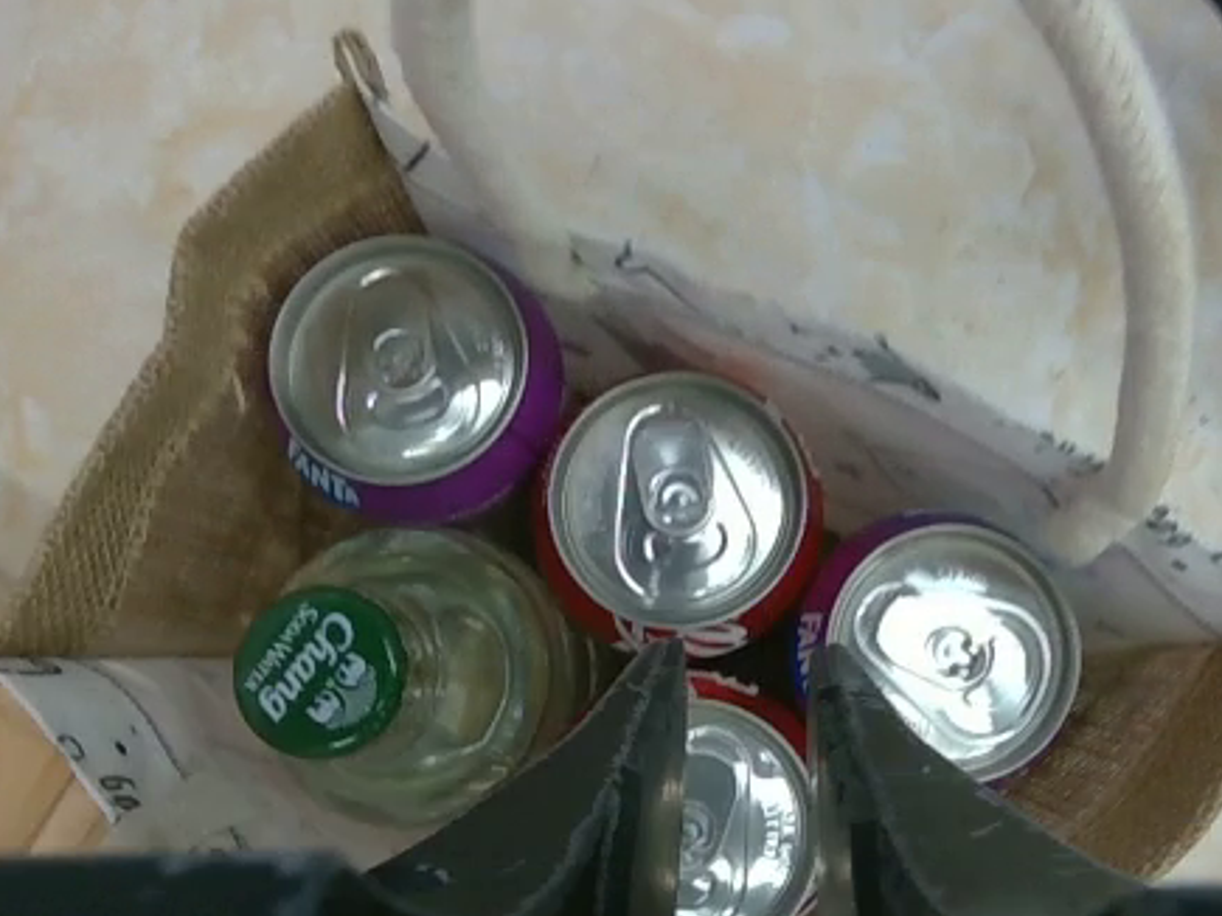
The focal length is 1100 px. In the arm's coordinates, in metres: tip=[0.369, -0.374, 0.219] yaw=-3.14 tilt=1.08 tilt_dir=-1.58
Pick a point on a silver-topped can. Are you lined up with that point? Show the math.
Silver-topped can: at (743, 830)
Going straight down, the gripper lands at: (748, 703)
Gap right in the picture ≈ -0.001 m
Gap up in the picture ≈ -0.025 m
Picture right, in the arm's axes = (cos(yaw), sin(yaw)) = (cos(-3.14), sin(-3.14)) = (-1.000, -0.002)
Picture up, in the arm's axes = (-sin(yaw), cos(yaw)) = (0.002, -1.000)
Move = gap right * picture right + gap up * picture up = -0.001 * (-1.000, -0.002) + (-0.025) * (0.002, -1.000) = (0.001, 0.025) m
New position = tip + move = (0.369, -0.374) + (0.001, 0.025) = (0.370, -0.349) m
Distance to move = sqrt(0.001^2 + 0.025^2) = 0.025 m
Lined up (within 0.02 m)? 0.025 >= 0.02, so no
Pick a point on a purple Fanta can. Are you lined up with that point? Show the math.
Purple Fanta can: at (408, 380)
Going straight down, the gripper lands at: (748, 703)
Gap right in the picture ≈ -0.071 m
Gap up in the picture ≈ 0.066 m
Picture right, in the arm's axes = (cos(yaw), sin(yaw)) = (cos(-3.14), sin(-3.14)) = (-1.000, -0.002)
Picture up, in the arm's axes = (-sin(yaw), cos(yaw)) = (0.002, -1.000)
Move = gap right * picture right + gap up * picture up = -0.071 * (-1.000, -0.002) + 0.066 * (0.002, -1.000) = (0.071, -0.066) m
New position = tip + move = (0.369, -0.374) + (0.071, -0.066) = (0.440, -0.440) m
Distance to move = sqrt(0.071^2 + (-0.066)^2) = 0.097 m
Lined up (within 0.02 m)? 0.097 >= 0.02, so no
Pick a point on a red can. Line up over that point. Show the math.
Red can: at (678, 498)
Going straight down, the gripper lands at: (748, 703)
Gap right in the picture ≈ -0.014 m
Gap up in the picture ≈ 0.042 m
Picture right, in the arm's axes = (cos(yaw), sin(yaw)) = (cos(-3.14), sin(-3.14)) = (-1.000, -0.002)
Picture up, in the arm's axes = (-sin(yaw), cos(yaw)) = (0.002, -1.000)
Move = gap right * picture right + gap up * picture up = -0.014 * (-1.000, -0.002) + 0.042 * (0.002, -1.000) = (0.014, -0.042) m
New position = tip + move = (0.369, -0.374) + (0.014, -0.042) = (0.383, -0.416) m
Distance to move = sqrt(0.014^2 + (-0.042)^2) = 0.044 m
Lined up before the move (within 0.02 m)? 0.044 >= 0.02, so no
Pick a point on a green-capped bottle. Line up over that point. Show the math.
Green-capped bottle: at (327, 672)
Going straight down, the gripper lands at: (748, 703)
Gap right in the picture ≈ -0.064 m
Gap up in the picture ≈ 0.002 m
Picture right, in the arm's axes = (cos(yaw), sin(yaw)) = (cos(-3.14), sin(-3.14)) = (-1.000, -0.002)
Picture up, in the arm's axes = (-sin(yaw), cos(yaw)) = (0.002, -1.000)
Move = gap right * picture right + gap up * picture up = -0.064 * (-1.000, -0.002) + 0.002 * (0.002, -1.000) = (0.064, -0.002) m
New position = tip + move = (0.369, -0.374) + (0.064, -0.002) = (0.433, -0.376) m
Distance to move = sqrt(0.064^2 + (-0.002)^2) = 0.064 m
Lined up before the move (within 0.02 m)? 0.064 >= 0.02, so no
